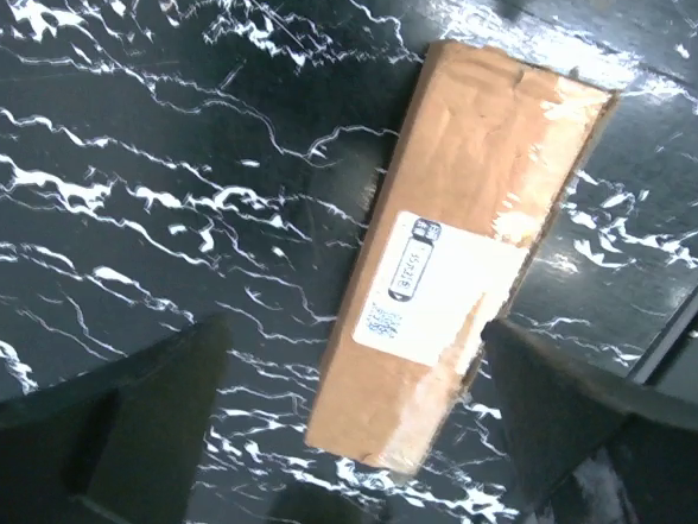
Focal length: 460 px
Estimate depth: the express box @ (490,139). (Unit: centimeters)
19.4
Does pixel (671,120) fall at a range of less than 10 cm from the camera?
No.
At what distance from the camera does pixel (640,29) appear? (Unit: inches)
9.2
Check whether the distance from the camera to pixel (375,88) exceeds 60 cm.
No.
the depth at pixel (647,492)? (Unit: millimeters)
65
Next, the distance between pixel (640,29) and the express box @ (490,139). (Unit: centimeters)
12.2
